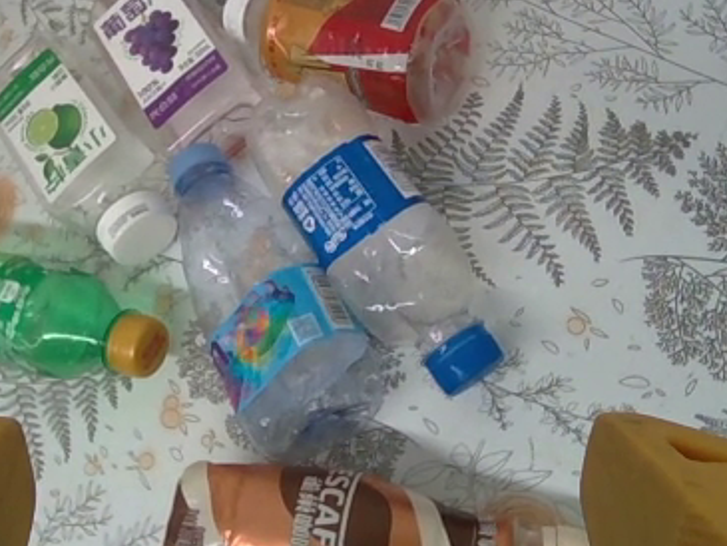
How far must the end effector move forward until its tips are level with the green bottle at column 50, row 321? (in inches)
9.6 in

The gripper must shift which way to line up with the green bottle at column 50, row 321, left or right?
Left

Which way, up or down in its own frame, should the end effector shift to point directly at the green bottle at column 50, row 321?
Down

